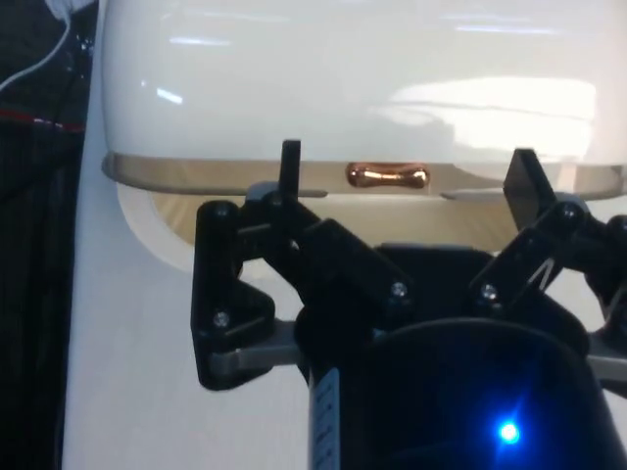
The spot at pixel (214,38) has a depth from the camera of 0.297 metres.
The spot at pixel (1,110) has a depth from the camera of 1.330 metres.
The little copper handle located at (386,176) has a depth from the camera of 0.313 metres.
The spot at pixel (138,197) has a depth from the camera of 0.441 metres.
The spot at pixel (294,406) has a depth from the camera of 0.673 metres.
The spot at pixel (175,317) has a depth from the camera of 0.629 metres.
